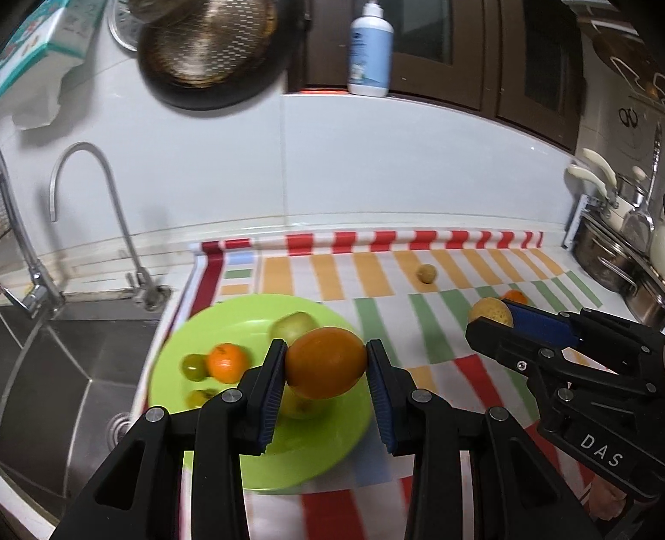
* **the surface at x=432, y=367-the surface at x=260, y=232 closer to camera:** the surface at x=432, y=367
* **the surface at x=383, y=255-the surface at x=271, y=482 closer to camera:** the surface at x=271, y=482
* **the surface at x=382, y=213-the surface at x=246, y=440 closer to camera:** the surface at x=246, y=440
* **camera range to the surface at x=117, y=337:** 0.28 meters
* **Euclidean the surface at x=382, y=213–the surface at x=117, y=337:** 0.46 meters
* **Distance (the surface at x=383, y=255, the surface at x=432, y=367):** 0.22 meters
